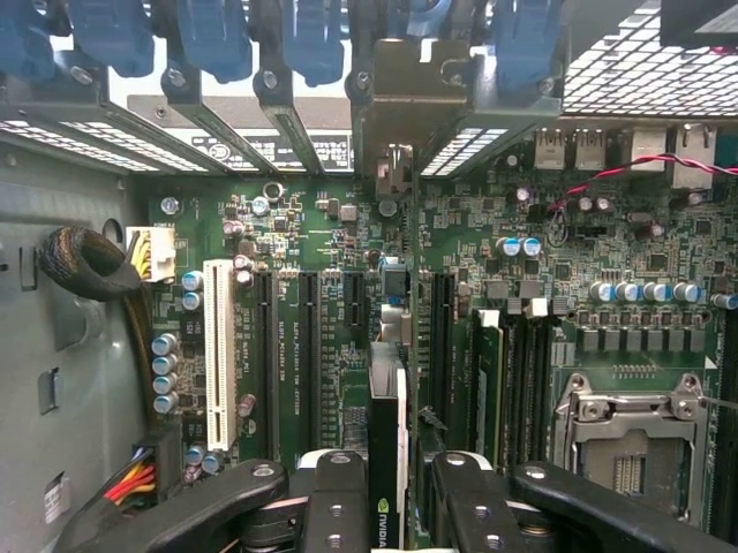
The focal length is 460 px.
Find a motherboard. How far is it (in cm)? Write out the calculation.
Location: (551, 319)
Edges: (158, 345), (723, 331)
Size in the image = √((723 - 158)² + (345 - 331)²) = 565 px
Physical size ≈ 27.0 cm
Distance from the camera = focal length · physical size / size in the image = 460 · 27.0 / 565 = 22.0 cm
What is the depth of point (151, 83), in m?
0.102
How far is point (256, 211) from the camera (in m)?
0.210
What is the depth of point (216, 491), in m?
0.092
